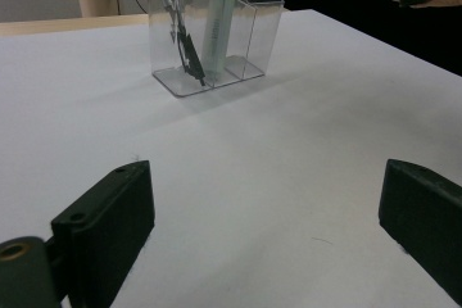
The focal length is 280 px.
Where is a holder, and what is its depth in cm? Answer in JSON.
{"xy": [212, 35], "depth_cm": 25.5}
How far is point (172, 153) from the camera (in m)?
0.219
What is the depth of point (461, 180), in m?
0.261
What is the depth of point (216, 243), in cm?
16.9
